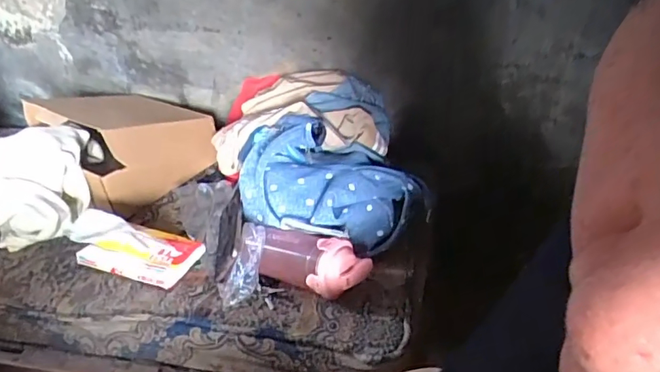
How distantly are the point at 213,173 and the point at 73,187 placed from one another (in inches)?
9.95

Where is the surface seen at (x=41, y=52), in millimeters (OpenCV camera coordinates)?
(-618, -287, 1063)

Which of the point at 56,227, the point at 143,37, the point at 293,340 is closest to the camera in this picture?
the point at 293,340

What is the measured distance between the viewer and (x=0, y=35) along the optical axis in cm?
105.8

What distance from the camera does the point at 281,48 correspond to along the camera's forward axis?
0.96 m

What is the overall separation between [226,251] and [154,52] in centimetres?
46.6

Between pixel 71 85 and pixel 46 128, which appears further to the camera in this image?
pixel 71 85

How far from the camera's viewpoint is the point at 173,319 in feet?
2.31

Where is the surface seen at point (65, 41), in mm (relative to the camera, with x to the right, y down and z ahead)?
(-558, -304, 1045)

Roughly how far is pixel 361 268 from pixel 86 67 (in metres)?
0.79

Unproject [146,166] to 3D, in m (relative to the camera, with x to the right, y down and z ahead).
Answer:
(-0.320, -0.035, 0.867)

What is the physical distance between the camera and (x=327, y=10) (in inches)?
35.26

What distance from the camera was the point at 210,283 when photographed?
0.77 m

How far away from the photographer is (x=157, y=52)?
1019mm

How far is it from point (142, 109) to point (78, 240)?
0.30 meters

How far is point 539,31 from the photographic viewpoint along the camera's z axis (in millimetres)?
846

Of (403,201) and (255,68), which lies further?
(255,68)

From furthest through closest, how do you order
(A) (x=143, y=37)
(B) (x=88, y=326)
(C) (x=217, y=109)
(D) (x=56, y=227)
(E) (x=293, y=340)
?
(C) (x=217, y=109) > (A) (x=143, y=37) > (D) (x=56, y=227) > (B) (x=88, y=326) > (E) (x=293, y=340)

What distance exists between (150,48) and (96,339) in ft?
1.91

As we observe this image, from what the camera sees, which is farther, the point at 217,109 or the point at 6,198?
the point at 217,109

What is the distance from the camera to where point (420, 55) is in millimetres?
967

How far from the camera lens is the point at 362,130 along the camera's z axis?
843mm

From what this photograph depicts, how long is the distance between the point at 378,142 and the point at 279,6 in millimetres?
326
